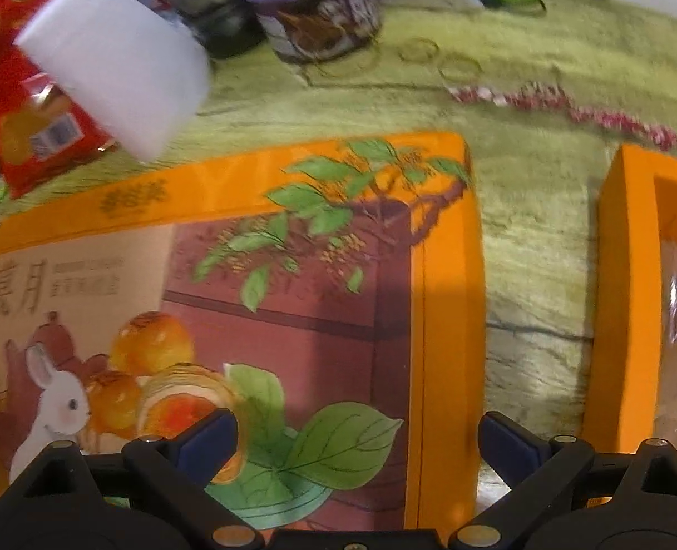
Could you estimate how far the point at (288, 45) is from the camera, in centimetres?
approximately 29.6 centimetres
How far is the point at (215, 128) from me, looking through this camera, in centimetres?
approximately 30.6 centimetres
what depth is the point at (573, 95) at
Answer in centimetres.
approximately 24.1 centimetres
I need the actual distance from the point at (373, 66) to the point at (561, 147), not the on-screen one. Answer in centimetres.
approximately 15.2 centimetres
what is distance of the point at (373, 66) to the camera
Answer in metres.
approximately 0.292 metres
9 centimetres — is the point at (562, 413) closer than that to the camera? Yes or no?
no
